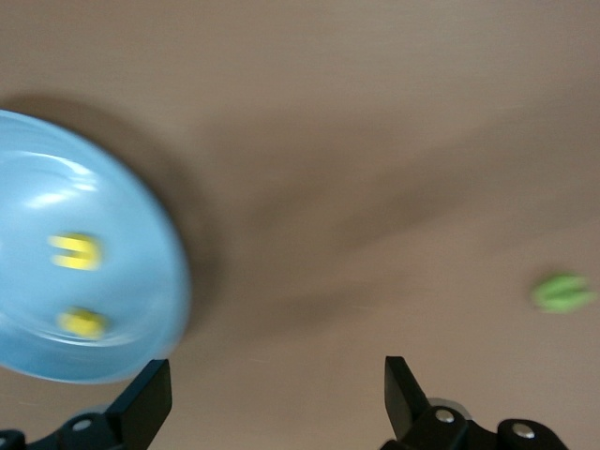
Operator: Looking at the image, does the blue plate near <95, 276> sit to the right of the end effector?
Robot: No.
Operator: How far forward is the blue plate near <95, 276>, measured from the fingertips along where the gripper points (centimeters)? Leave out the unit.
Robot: 9.4
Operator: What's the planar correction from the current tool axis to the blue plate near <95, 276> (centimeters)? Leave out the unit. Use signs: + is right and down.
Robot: [-13.7, -2.1]
